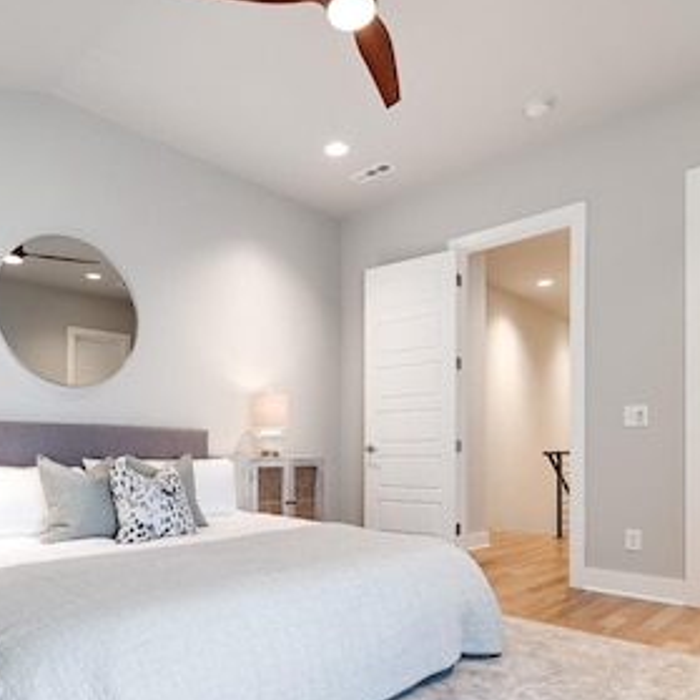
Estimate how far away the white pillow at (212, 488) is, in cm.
353.9
